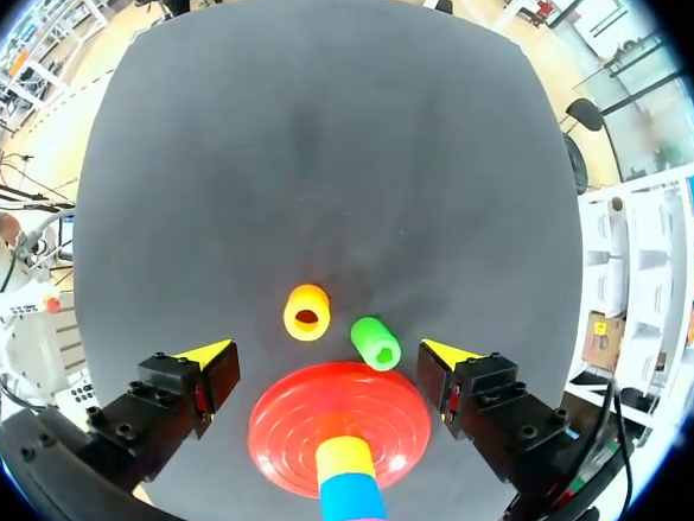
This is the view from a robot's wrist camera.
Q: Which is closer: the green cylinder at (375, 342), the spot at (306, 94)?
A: green cylinder at (375, 342)
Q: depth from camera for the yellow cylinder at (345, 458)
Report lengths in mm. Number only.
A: 147
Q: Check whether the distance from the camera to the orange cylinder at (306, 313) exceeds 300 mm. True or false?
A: False.
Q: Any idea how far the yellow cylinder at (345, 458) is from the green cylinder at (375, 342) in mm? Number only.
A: 101
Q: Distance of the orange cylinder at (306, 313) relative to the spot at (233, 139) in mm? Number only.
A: 162
